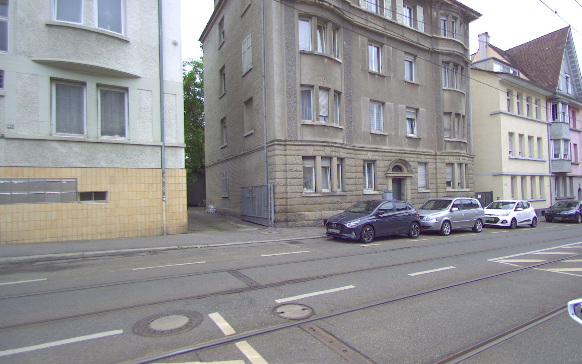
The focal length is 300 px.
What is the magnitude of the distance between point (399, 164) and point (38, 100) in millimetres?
16525

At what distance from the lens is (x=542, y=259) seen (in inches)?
288

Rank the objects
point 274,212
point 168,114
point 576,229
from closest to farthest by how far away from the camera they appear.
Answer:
point 168,114 < point 274,212 < point 576,229

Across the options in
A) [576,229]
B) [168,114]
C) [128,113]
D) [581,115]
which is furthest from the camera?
[581,115]

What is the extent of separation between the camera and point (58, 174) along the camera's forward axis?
8946mm

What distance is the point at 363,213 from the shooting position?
10.4 m

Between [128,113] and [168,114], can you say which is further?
[168,114]

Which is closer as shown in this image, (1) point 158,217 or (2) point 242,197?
(1) point 158,217

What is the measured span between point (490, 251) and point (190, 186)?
2873cm

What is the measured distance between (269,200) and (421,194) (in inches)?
408

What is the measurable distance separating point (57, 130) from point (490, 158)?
26712 mm

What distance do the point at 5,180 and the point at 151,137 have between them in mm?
3981

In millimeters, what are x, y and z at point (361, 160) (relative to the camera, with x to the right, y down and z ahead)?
(3752, -1266, 16444)

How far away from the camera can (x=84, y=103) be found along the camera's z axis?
30.7ft

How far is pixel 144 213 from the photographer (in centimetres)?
1014

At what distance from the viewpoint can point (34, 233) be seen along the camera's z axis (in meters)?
8.62

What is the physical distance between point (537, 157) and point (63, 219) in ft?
110

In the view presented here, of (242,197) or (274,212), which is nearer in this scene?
(274,212)

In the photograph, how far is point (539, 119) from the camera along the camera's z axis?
1047 inches

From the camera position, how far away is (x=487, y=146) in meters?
23.4

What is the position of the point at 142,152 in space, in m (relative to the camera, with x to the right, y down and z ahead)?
(-5.15, -1.05, 10.17)

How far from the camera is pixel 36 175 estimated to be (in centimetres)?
870

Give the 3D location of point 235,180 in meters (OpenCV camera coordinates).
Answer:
(-3.39, -0.23, 17.60)
